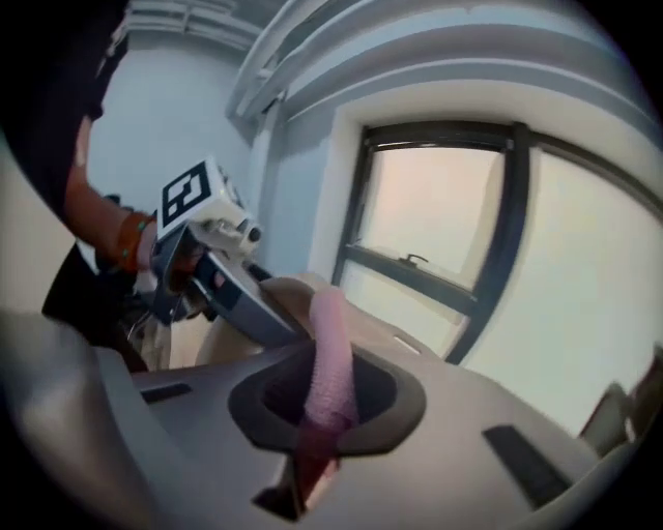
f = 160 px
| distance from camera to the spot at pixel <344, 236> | 1.086 m. |
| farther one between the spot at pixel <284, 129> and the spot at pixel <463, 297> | The spot at pixel <284, 129>. |
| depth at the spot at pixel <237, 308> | 0.098 m. |
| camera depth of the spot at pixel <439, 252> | 0.728 m. |
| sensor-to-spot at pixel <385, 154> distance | 0.866 m. |
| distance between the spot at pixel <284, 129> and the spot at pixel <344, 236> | 1.168 m. |
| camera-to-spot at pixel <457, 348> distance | 0.573 m. |
